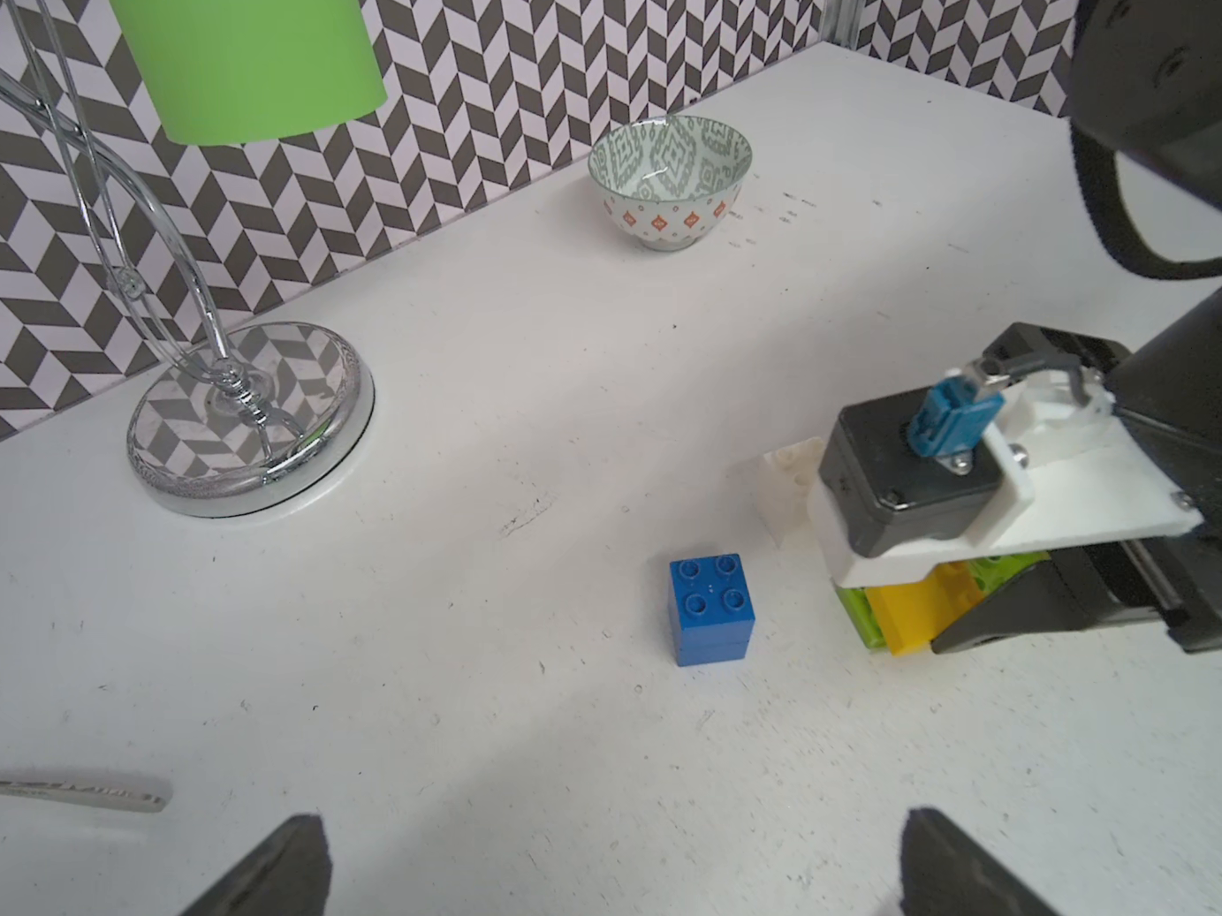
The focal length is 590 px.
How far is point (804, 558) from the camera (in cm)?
29.5
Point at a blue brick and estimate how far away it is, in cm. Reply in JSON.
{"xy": [710, 613], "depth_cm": 24.8}
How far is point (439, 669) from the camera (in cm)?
27.5
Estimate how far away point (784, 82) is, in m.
0.60
